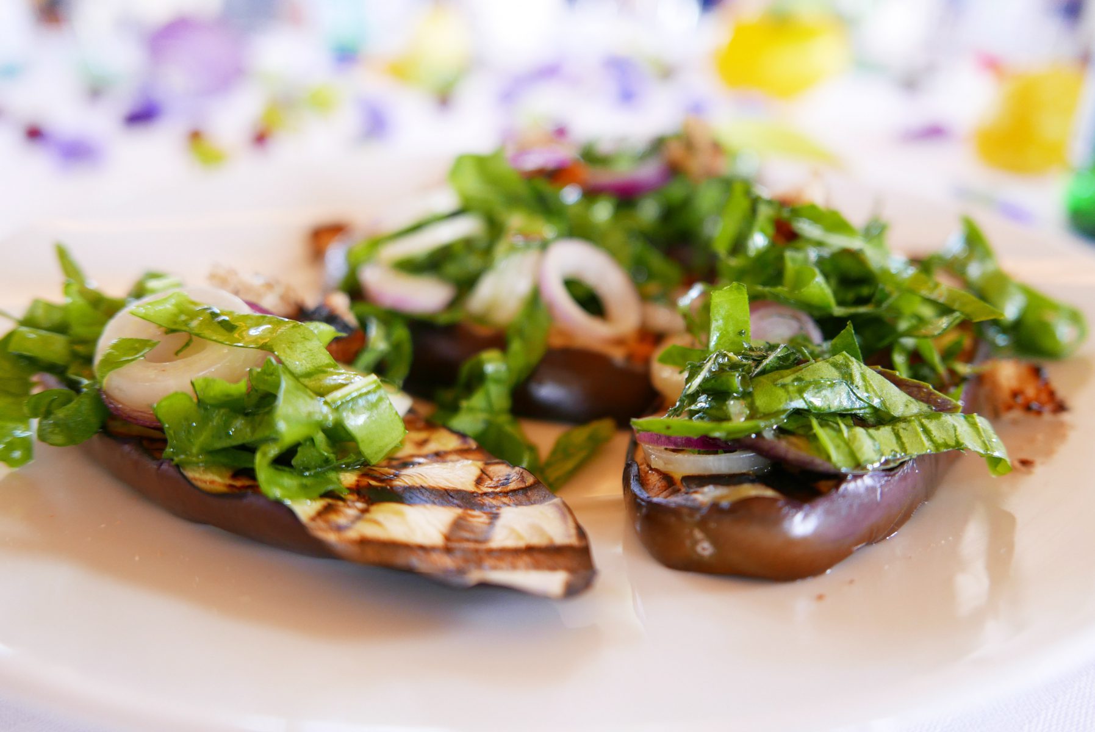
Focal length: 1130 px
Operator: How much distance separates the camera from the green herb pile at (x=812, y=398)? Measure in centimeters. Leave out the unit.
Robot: 20.7
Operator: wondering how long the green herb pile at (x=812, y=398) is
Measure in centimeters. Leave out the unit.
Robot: 6.6
